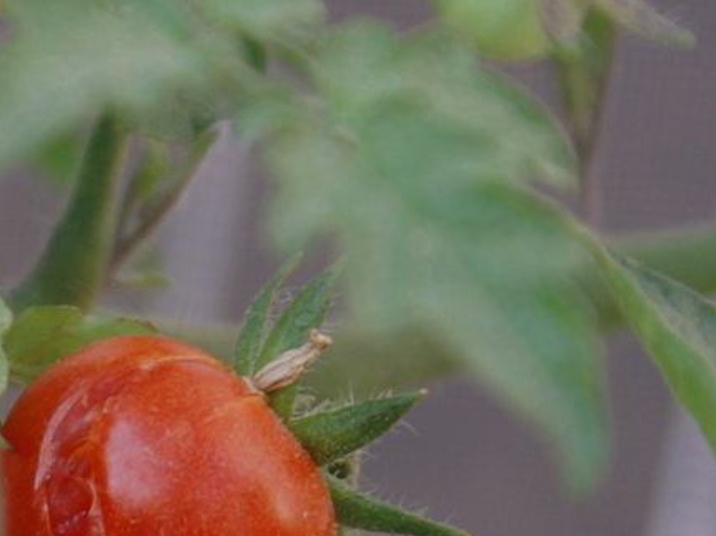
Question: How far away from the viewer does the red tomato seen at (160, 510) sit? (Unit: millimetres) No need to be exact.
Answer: 241 mm

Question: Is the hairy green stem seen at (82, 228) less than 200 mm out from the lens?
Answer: no

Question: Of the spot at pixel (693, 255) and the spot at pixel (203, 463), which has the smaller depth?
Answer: the spot at pixel (203, 463)

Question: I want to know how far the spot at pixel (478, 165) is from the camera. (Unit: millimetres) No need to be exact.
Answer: 185 mm

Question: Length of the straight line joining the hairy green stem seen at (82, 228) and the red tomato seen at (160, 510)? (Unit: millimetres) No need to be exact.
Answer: 65 mm

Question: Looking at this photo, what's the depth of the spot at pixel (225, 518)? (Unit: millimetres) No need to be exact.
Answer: 241 mm

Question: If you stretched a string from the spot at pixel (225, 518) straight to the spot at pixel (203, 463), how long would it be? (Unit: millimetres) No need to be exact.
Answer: 5 mm

